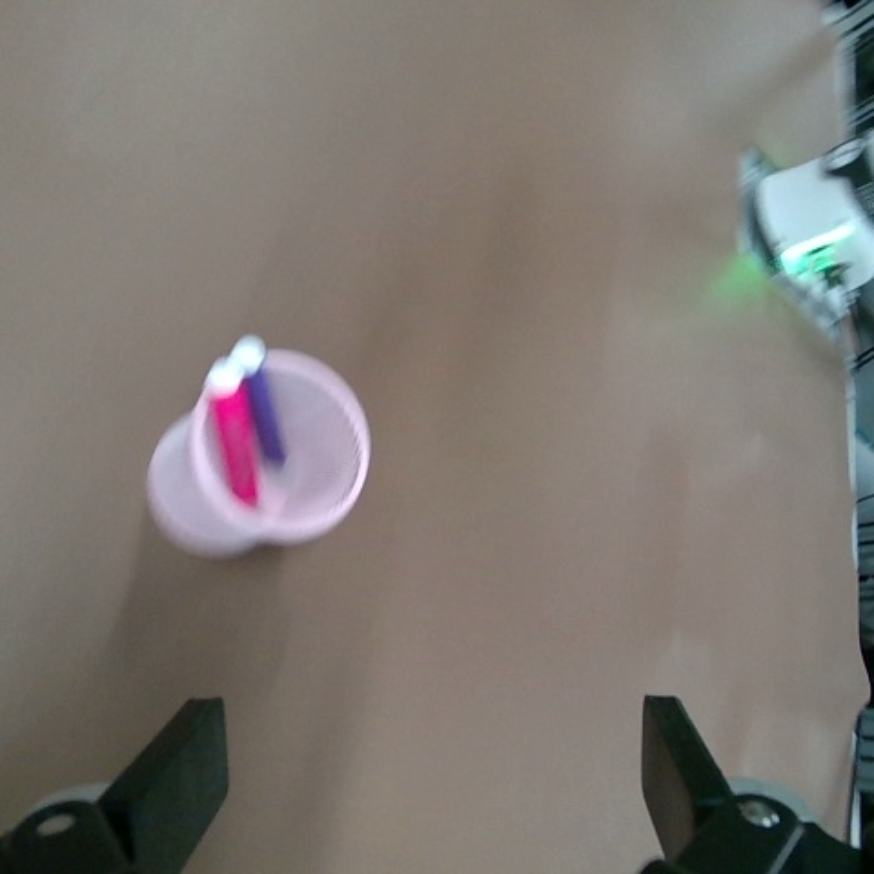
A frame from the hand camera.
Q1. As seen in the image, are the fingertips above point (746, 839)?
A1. Yes.

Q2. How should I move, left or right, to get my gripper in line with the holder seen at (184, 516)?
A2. Left.

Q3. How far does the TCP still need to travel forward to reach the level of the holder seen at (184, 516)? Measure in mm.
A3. ~218mm.

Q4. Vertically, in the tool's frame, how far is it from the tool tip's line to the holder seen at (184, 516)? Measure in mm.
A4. Up: 5mm.

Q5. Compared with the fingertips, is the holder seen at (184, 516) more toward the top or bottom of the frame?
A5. Top.

